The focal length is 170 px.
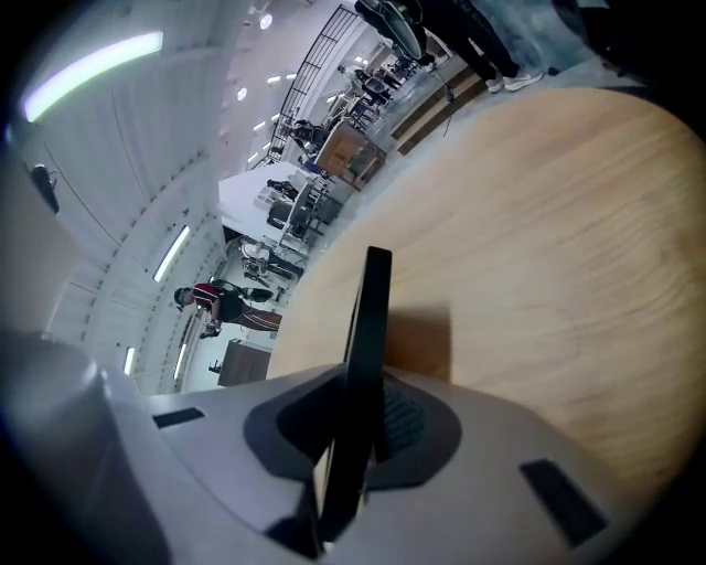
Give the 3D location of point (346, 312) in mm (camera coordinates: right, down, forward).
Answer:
(-15, 39, 234)

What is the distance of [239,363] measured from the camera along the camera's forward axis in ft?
4.451

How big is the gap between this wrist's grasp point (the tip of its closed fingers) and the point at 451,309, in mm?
83

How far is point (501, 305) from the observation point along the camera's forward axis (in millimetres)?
84

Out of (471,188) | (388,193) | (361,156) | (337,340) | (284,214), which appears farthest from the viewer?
(284,214)

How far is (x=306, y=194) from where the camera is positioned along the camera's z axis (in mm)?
2575

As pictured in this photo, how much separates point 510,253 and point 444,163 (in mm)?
150

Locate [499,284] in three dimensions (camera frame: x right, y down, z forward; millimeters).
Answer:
(91, -1, 88)

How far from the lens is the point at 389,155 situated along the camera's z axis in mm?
1760

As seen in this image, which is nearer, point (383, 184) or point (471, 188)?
point (471, 188)

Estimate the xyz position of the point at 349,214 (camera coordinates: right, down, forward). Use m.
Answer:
(-0.118, -0.978, 2.185)

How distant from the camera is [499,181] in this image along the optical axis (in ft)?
0.327

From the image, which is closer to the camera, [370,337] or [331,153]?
[370,337]

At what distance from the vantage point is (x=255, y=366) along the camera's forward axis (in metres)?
1.435

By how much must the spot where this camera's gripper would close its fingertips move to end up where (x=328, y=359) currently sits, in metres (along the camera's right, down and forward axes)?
(-0.036, 0.054, 0.122)

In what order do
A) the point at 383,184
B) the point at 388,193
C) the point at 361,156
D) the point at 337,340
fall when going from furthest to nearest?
the point at 361,156, the point at 383,184, the point at 388,193, the point at 337,340

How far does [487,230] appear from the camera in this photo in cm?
10.4

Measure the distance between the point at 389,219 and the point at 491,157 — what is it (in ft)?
0.483

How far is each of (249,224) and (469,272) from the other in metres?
4.874

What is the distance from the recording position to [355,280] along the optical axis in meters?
0.246

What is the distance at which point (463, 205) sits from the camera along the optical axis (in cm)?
12.7

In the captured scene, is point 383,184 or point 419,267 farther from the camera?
point 383,184

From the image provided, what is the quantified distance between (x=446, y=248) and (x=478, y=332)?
7.5cm

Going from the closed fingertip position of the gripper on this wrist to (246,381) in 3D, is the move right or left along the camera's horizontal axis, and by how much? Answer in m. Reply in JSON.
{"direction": "left", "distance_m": 1.098}

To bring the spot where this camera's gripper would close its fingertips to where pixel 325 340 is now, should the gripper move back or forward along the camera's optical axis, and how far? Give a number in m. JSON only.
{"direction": "forward", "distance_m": 0.150}

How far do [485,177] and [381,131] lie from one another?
2.413 m

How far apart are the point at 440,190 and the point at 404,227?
6.0 centimetres
